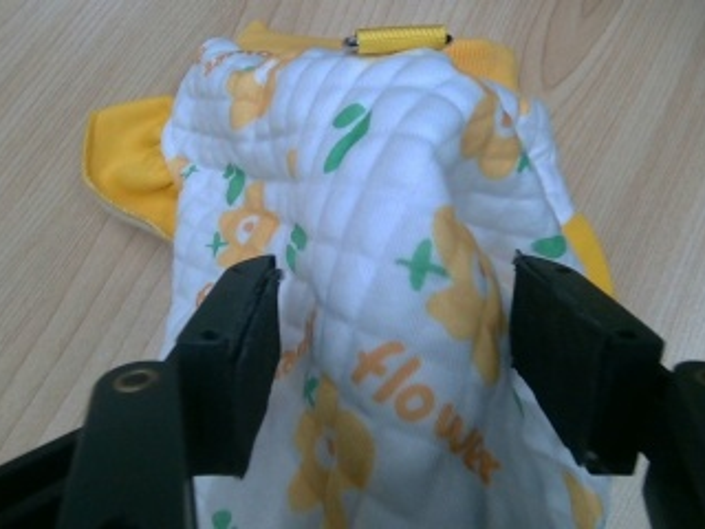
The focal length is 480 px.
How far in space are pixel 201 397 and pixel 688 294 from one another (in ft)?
0.607

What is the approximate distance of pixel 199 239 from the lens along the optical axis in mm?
157

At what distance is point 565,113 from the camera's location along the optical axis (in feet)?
0.636

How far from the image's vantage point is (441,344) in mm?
78

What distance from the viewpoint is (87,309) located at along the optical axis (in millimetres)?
180

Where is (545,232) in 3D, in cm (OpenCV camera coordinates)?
(5.2, -0.9, 12.9)

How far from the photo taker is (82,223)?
0.187 meters

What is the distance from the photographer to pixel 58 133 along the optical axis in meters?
0.194

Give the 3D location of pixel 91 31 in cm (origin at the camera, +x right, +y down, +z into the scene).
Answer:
(-11.2, -10.0, 20.2)

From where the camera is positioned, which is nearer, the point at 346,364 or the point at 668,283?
the point at 346,364

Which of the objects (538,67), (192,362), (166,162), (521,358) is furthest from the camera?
(538,67)

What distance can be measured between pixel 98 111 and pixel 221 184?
0.070 m

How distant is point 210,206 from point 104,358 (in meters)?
0.073

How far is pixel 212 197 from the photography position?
160 mm

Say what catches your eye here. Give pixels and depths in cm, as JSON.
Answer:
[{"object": "cloth", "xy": [397, 254], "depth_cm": 8.1}]

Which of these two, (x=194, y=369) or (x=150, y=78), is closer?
(x=194, y=369)

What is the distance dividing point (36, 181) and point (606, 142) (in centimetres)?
23.0

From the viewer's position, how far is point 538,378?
90mm
